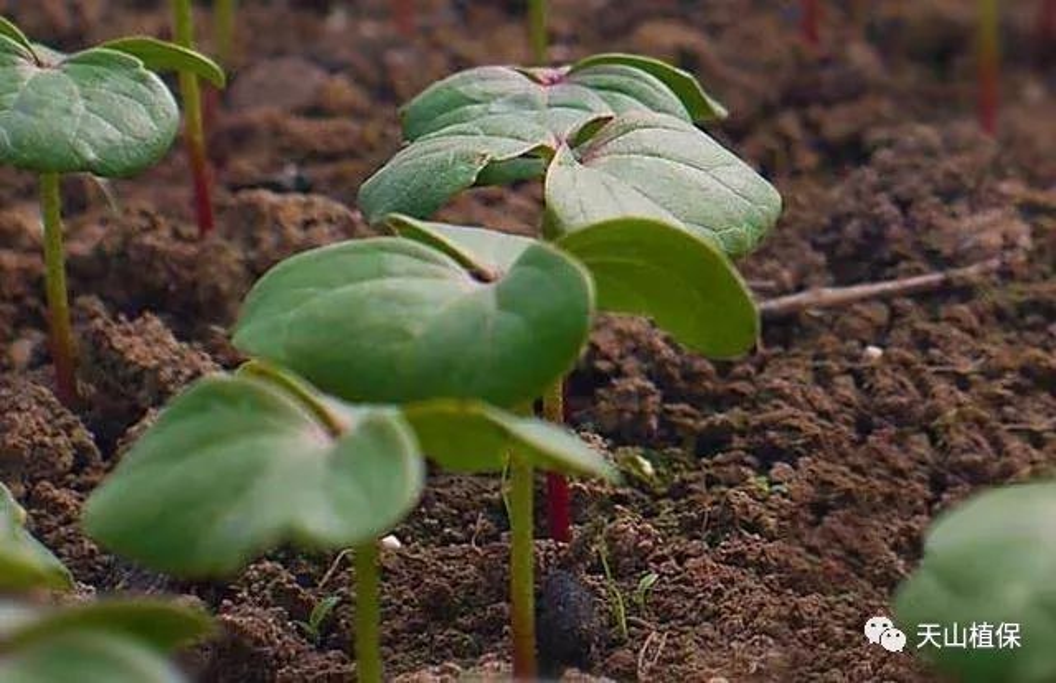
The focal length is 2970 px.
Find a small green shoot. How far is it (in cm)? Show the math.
Position in the image: (614, 594)
Edges: (599, 541), (626, 640)
Size in pixels = sqrt((626 - 599)^2 + (640 - 541)^2) = 103 px
Physical size ≈ 1.4 cm
Distance = focal length * physical size / size in pixels = 2970 * 1.4 / 103 = 40.4 cm
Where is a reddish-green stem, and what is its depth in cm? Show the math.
Position in the image: (58, 291)
Edges: (48, 174), (66, 405)
Size in pixels = sqrt((66 - 48)^2 + (405 - 174)^2) = 232 px
Physical size ≈ 3.5 cm
Distance = focal length * physical size / size in pixels = 2970 * 3.5 / 232 = 44.8 cm
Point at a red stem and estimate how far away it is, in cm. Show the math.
Position in the image: (558, 480)
Edges: (555, 386), (560, 541)
Size in pixels = sqrt((560 - 555)^2 + (541 - 386)^2) = 155 px
Physical size ≈ 2.2 cm
Distance = focal length * physical size / size in pixels = 2970 * 2.2 / 155 = 42.2 cm
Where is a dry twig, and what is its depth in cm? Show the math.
Position in the image: (876, 289)
Edges: (759, 310), (1000, 268)
Size in pixels = sqrt((1000 - 759)^2 + (310 - 268)^2) = 245 px
Physical size ≈ 4.0 cm
Distance = focal length * physical size / size in pixels = 2970 * 4.0 / 245 = 48.5 cm
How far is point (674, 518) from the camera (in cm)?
42.7
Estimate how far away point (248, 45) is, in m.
0.588
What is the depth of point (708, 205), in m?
0.387
